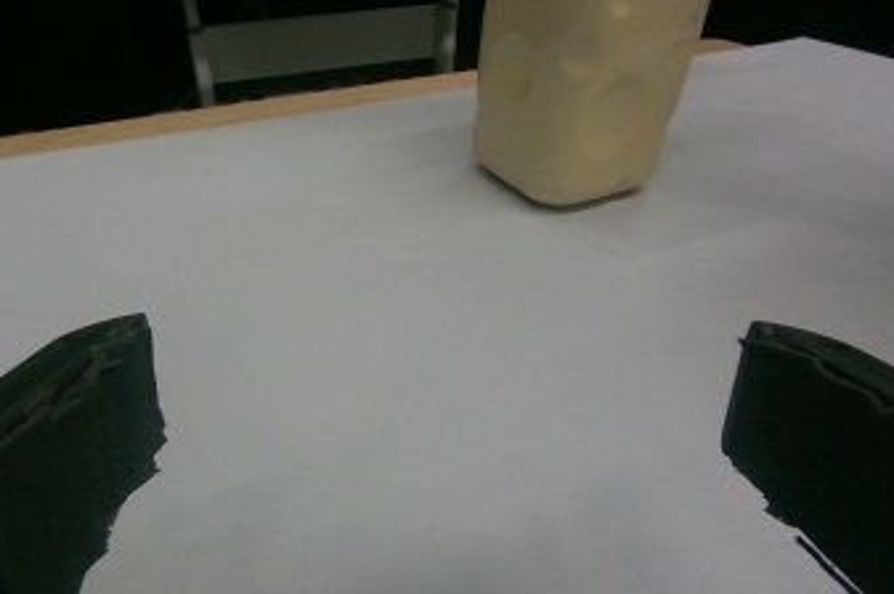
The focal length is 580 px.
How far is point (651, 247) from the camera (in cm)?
27.6
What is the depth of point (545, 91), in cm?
26.4
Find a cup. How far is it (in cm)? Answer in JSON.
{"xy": [582, 91], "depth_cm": 25.6}
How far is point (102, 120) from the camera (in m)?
1.563
